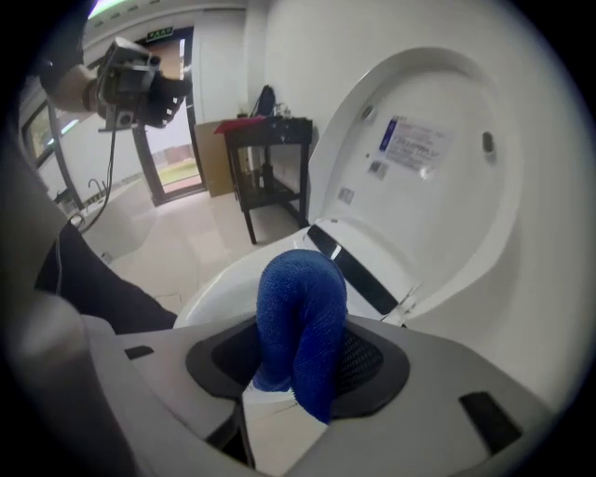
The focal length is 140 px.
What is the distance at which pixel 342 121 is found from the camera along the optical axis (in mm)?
301

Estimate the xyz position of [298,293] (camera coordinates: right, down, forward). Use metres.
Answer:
(0.000, 0.028, 0.070)

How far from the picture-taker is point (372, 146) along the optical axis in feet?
0.956

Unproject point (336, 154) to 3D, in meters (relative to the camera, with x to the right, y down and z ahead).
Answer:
(0.112, -0.248, 0.374)

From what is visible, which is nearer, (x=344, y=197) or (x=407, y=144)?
(x=407, y=144)

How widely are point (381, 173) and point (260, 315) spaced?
36.8 cm

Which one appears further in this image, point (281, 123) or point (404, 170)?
point (281, 123)

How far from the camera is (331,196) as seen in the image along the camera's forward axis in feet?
1.446

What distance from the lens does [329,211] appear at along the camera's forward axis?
0.463m

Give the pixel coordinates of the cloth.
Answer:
(299,317)

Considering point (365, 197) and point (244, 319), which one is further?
point (365, 197)

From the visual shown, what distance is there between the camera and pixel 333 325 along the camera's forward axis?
0.227 feet

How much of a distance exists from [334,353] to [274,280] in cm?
5.8

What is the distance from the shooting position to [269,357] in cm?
7.1

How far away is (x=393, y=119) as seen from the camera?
0.226 meters

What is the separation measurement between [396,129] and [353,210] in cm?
23.2

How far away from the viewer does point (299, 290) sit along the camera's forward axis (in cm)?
7.0
